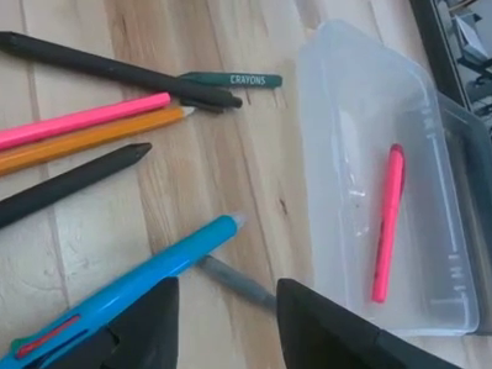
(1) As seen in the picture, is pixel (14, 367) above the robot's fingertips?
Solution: no
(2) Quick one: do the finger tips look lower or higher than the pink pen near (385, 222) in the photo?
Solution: lower
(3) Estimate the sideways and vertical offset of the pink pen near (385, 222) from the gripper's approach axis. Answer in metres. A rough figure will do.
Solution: right: 0.13; down: 0.05
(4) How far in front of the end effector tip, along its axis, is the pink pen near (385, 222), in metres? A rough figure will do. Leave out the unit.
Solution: 0.18
